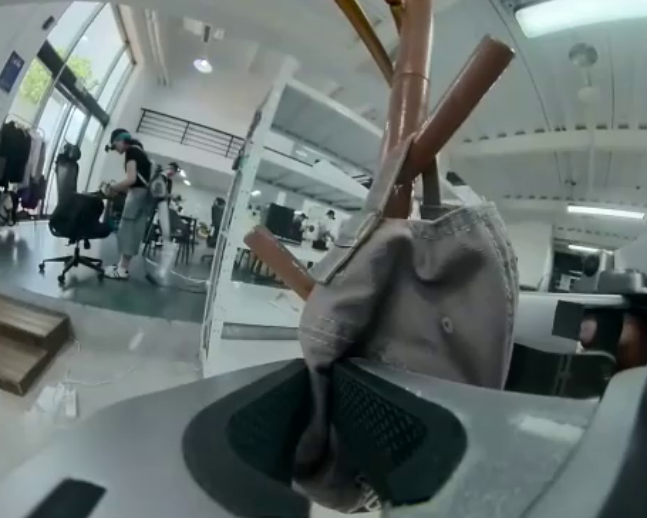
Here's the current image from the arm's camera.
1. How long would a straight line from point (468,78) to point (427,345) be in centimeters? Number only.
15
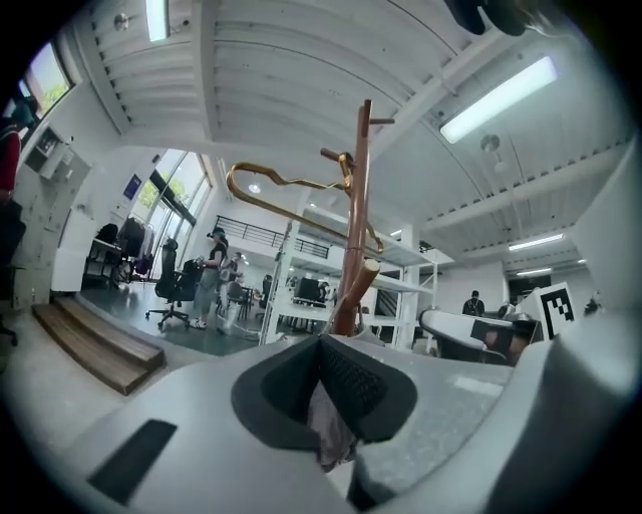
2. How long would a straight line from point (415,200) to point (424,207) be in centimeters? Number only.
27
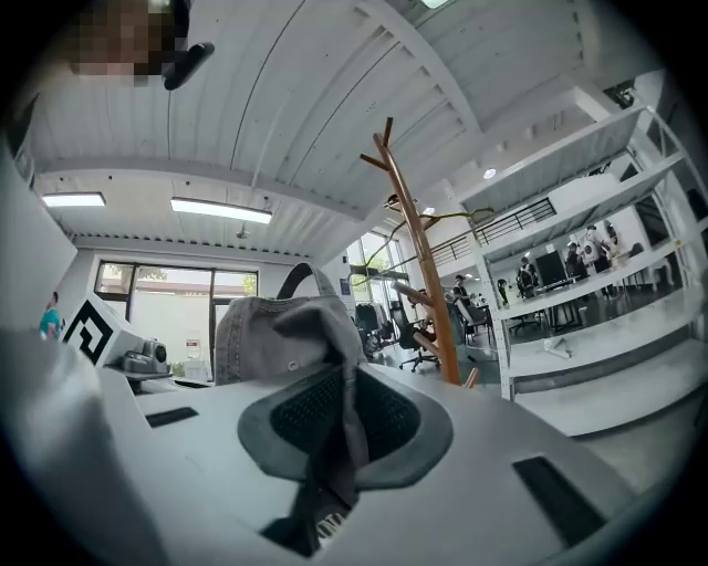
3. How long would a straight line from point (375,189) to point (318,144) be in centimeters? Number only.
103
